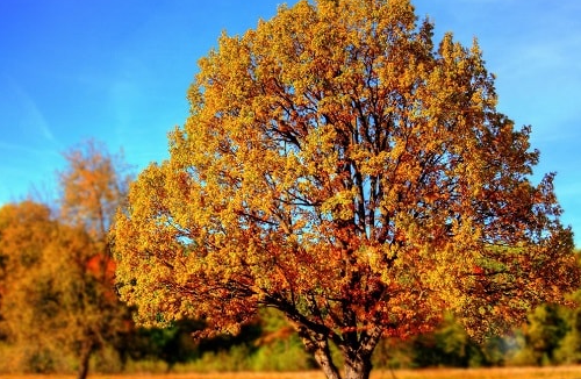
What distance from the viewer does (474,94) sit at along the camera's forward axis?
100.0ft

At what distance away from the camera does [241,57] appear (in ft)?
106

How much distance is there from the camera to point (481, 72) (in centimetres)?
3208

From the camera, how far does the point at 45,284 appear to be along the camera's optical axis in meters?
42.7

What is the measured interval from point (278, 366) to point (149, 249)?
43.7 m

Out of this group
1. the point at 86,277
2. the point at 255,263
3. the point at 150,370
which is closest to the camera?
the point at 255,263

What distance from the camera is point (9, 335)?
51293mm

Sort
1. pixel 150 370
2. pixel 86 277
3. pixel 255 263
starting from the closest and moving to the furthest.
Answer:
pixel 255 263, pixel 86 277, pixel 150 370

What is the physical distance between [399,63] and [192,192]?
35.9 feet

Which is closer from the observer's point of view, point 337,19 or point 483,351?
point 337,19

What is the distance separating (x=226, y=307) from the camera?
3199 cm

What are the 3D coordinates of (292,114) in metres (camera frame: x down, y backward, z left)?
(-3.49, -32.41, -0.08)

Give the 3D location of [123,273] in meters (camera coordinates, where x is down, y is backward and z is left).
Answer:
(3.93, -32.20, 7.78)

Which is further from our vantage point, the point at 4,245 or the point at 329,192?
the point at 4,245

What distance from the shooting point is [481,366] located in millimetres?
76987

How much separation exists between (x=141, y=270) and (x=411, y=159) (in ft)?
43.0

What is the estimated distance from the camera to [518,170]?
31682 millimetres

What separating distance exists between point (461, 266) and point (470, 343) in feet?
178

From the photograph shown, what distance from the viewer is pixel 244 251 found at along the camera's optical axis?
29.1 meters

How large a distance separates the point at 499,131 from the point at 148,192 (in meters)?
16.3

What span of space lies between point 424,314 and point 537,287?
5295 millimetres

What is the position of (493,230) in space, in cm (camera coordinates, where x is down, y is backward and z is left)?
(188, -3181, -921)

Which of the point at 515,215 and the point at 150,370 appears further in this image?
the point at 150,370
